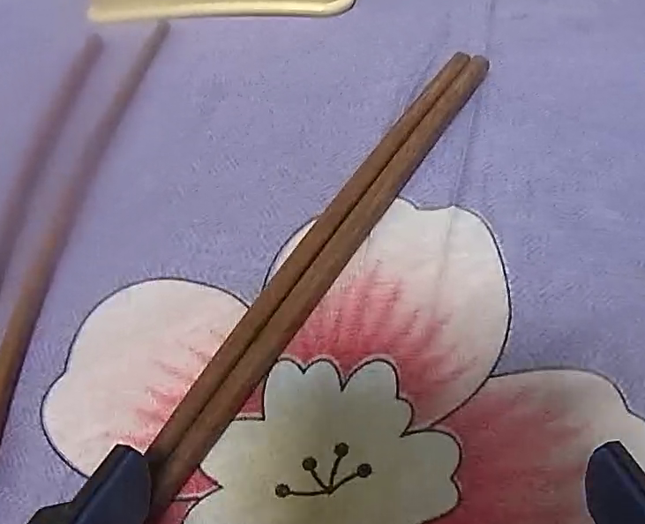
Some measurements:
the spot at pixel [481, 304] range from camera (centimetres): 14
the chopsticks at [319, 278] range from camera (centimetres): 15
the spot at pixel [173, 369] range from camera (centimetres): 13
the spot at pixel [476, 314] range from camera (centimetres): 14
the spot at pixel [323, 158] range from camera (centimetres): 17
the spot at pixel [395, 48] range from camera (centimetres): 21
